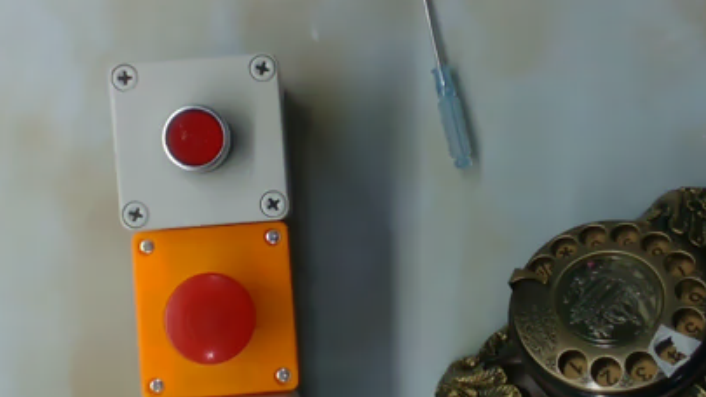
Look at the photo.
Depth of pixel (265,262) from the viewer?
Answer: 35.7 centimeters.
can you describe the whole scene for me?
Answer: a grey box and an orange box, each with a red button, sit next to each other on the left of a pale, mottled surface. a screwdriver with a clear blue handle lies near the top, and part of an antique-style rotary phone shows at the lower right. the phone's dial has a bit of white material stuck over one spot.
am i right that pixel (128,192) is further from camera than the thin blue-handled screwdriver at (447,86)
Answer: Nope.
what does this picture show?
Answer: it shows two push-button boxes, a small screwdriver and an ornate rotary dial phone on a pale surface.
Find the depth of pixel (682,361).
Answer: 31.7 centimeters.
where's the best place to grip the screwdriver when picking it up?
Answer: by its plastic handle
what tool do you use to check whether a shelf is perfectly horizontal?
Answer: a spirit level
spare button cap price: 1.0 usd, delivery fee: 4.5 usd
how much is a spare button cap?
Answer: a spare button cap costs 1.0 usd.
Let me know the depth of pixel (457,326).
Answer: 42.5 centimeters.
